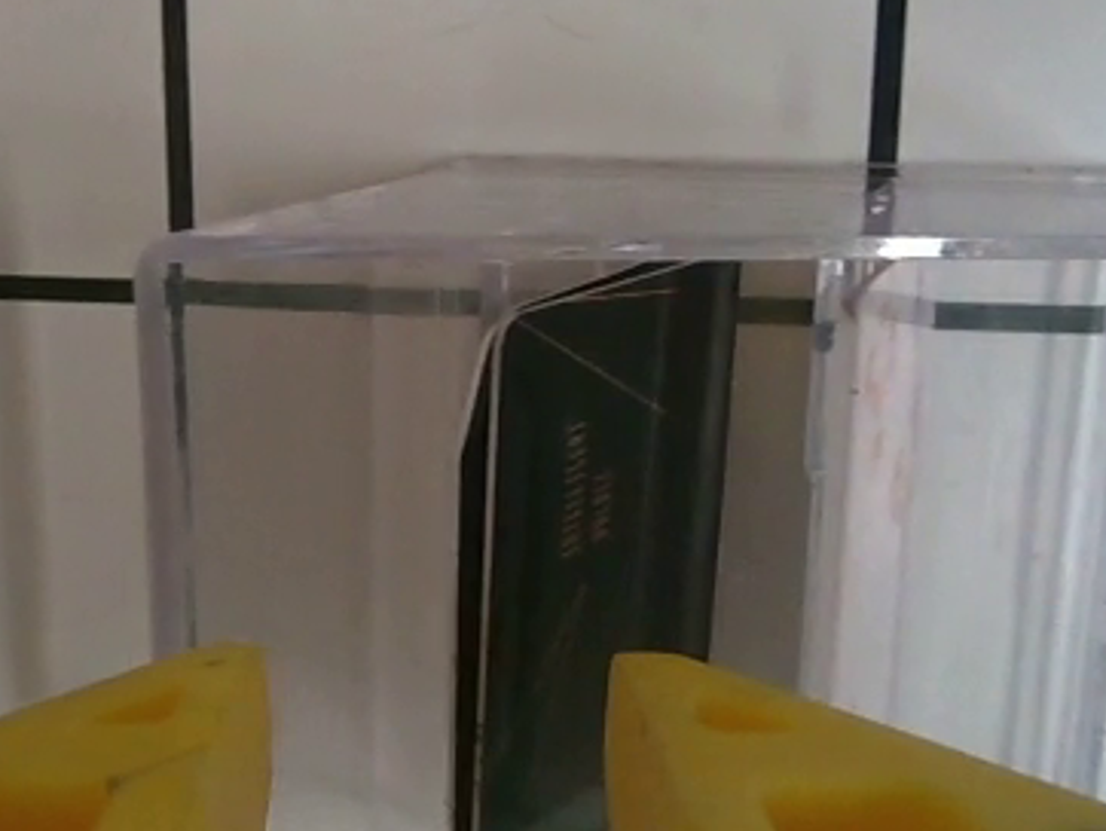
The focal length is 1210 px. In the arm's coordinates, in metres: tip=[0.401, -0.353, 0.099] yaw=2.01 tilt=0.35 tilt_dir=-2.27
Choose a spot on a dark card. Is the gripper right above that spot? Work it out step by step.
Dark card: pixel (591, 468)
Spot straight below the gripper: (469, 599)
Offset right in the picture ≈ 0.010 m
Offset up in the picture ≈ 0.007 m
Picture right, in the arm's axes = (cos(yaw), sin(yaw)) = (cos(2.01), sin(2.01)) = (-0.425, 0.905)
Picture up, in the arm's axes = (-sin(yaw), cos(yaw)) = (-0.905, -0.425)
Move = offset right · picture right + offset up · picture up = 0.010 · (-0.425, 0.905) + 0.007 · (-0.905, -0.425) = (-0.011, 0.006) m
Goal = tip + move = (0.401, -0.353) + (-0.011, 0.006) = (0.390, -0.347) m
Distance to move = √((-0.011)² + 0.006²) = 0.013 m
Lined up (within 0.02 m)? 0.013 < 0.02, so yes
